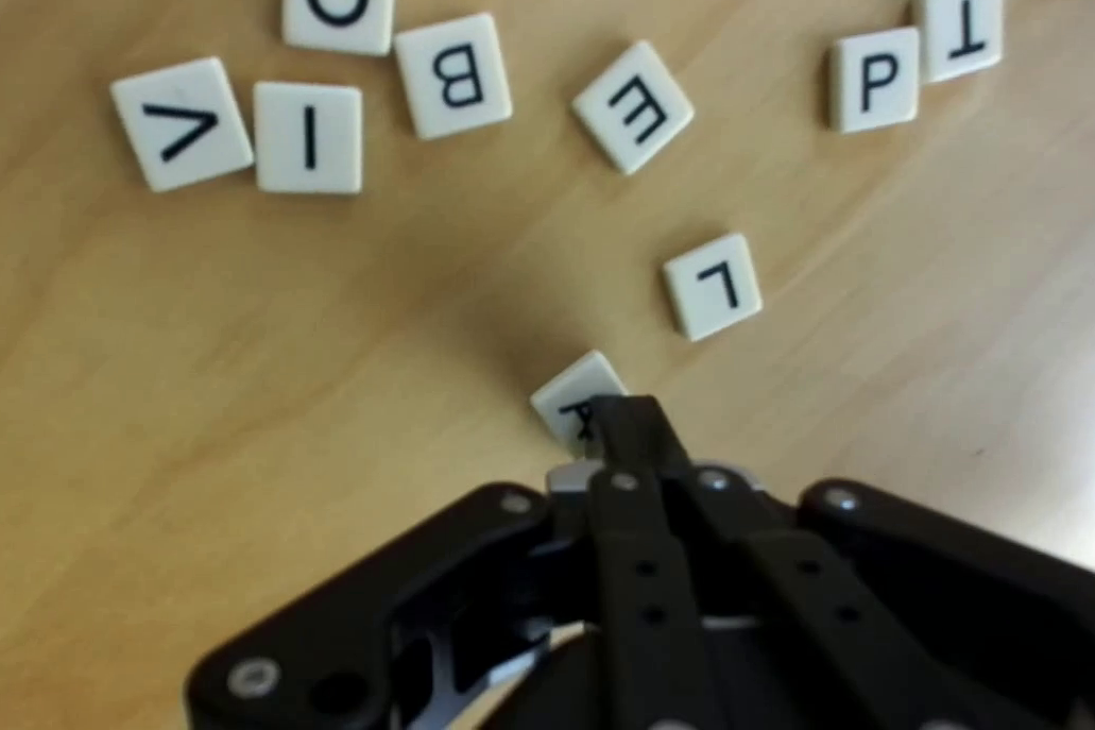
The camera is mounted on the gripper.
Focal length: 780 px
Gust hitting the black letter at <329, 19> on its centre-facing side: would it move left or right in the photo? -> Left
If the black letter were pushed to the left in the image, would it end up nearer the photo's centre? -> No
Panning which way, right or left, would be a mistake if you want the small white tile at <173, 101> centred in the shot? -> Right
